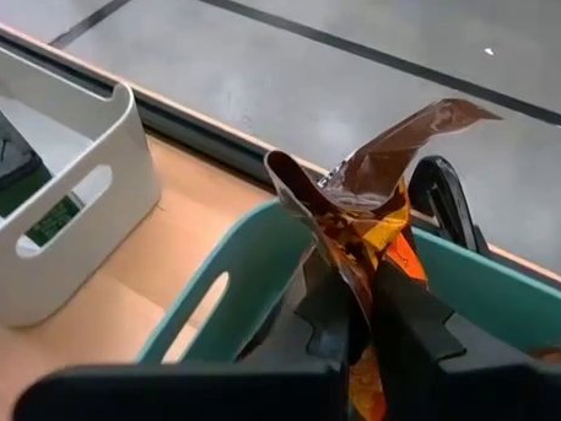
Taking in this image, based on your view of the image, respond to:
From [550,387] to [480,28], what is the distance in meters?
2.15

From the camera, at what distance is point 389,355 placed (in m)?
0.08

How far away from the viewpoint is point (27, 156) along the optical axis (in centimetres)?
19.6

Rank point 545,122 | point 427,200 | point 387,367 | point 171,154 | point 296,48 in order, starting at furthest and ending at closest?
point 296,48, point 545,122, point 171,154, point 427,200, point 387,367

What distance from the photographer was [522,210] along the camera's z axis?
1267 millimetres

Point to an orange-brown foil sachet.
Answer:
(357,225)

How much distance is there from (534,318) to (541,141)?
1.55 meters

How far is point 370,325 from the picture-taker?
0.09 metres

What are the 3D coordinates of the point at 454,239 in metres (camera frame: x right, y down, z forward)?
(0.100, 0.017, 0.220)

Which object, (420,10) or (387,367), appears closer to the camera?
(387,367)

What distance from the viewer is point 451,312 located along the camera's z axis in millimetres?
71

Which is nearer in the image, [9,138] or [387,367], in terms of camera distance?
[387,367]

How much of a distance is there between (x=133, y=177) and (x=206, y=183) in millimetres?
57

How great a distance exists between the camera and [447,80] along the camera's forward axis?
159.7 centimetres

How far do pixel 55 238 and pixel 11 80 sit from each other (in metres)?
0.17

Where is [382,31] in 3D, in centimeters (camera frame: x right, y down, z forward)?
(46.8, -82.0, 178.0)

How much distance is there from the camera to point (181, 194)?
0.28 m

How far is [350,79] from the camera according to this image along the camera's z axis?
1620 mm

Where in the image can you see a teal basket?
[224,286]
